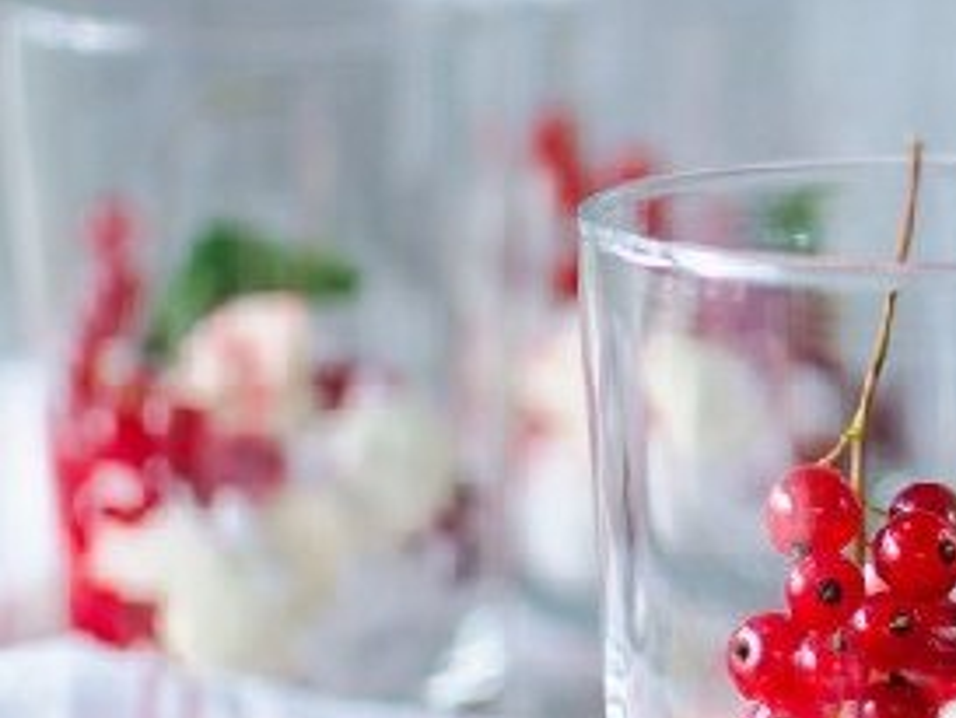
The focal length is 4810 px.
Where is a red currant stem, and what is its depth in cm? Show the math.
Pixel: (884, 334)
Opposite edges: (859, 555), (922, 145)
Size in the image = √((922 - 859)² + (555 - 145)²) = 415 px
Real size ≈ 4.6 cm
Distance from the camera = focal length · real size / size in the image = 4810 · 4.6 / 415 = 53.3 cm
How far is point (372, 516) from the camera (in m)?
0.74
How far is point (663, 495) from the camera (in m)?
0.54
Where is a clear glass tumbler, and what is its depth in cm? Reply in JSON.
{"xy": [940, 695], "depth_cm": 52.4}
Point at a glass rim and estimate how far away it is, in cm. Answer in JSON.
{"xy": [779, 264], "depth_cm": 51.4}
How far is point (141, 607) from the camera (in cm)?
73.4
